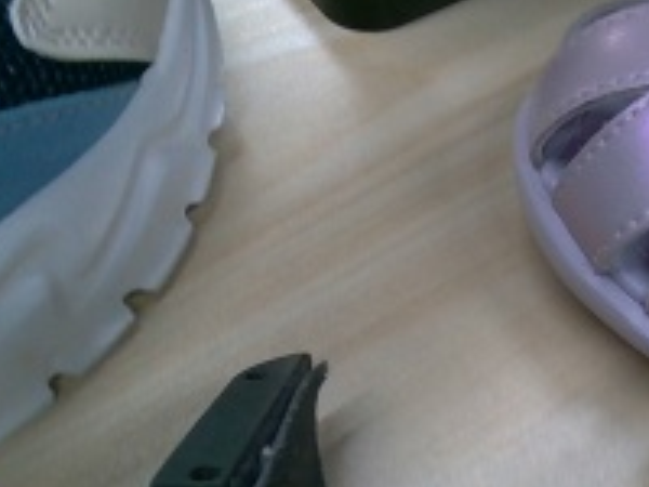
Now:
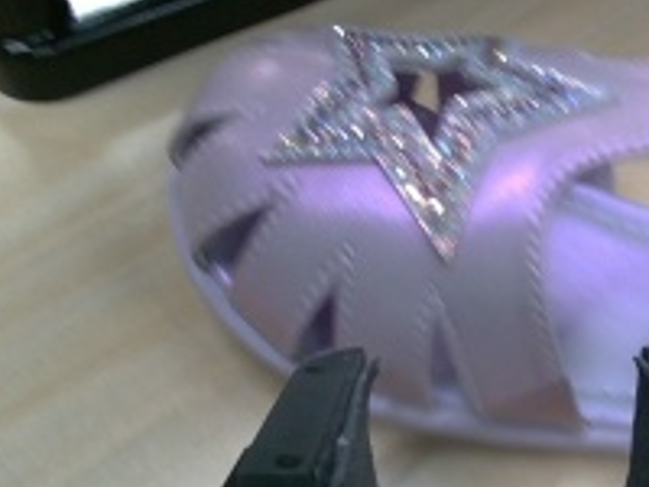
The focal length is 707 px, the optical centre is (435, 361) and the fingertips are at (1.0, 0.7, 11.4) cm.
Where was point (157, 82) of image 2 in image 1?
[481, 13]
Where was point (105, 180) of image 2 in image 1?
[438, 107]
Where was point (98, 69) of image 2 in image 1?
out of view
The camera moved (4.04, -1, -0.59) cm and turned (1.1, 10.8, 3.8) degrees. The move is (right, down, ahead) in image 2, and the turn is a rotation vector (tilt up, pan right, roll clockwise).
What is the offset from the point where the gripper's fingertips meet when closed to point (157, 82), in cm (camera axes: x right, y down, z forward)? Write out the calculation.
In image 1: (481, 13)
Lens distortion: small
Corrected for the turn = (481, 13) rotated by (-1.1, -10.8, -3.8) degrees = (325, 29)
Disparity in x = 325 − 157 = 168 px
Pixels from centre = 325 − 435 = -110 px
Depth = (focal length × move right − pixels from centre × move ahead) / disparity = (707 × 4.04 − (-110) × (-0.59)) / 168 = (2856.28 − 64.9) / 168 = 2791.38 / 168 = 16.6 cm
Right of the camera = (x − centre x) × depth / focal length = (157 − 435) × 16.6 / 707 = -6.5 cm
Down from the camera = (y − centre y) × depth / focal length = (82 − 361) × 16.6 / 707 = -6.6 cm
Offset = (right, down, depth) − fingertips = (-6.5, -6.6, 16.6) − (1.0, 0.7, 11.4) = (-7.5, -7.3, 5.2) cm
Between the fingers? no
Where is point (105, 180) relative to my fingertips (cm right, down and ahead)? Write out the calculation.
In image 1: (438, 107)
Lens distortion: small
Corrected for the turn = (438, 107) rotated by (-1.1, -10.8, -3.8) degrees = (287, 122)
Disparity in x = 287 − 105 = 182 px
Pixels from centre = 287 − 435 = -148 px
Depth = (focal length × move right − pixels from centre × move ahead) / disparity = (707 × 4.04 − (-148) × (-0.59)) / 182 = (2856.28 − 87.32) / 182 = 2768.96 / 182 = 15.2 cm
Right of the camera = (x − centre x) × depth / focal length = (105 − 435) × 15.2 / 707 = -7.1 cm
Down from the camera = (y − centre y) × depth / focal length = (180 − 361) × 15.2 / 707 = -3.9 cm
Offset = (right, down, depth) − fingertips = (-7.1, -3.9, 15.2) − (1.0, 0.7, 11.4) = (-8.1, -4.6, 3.8) cm
Between the fingers? no
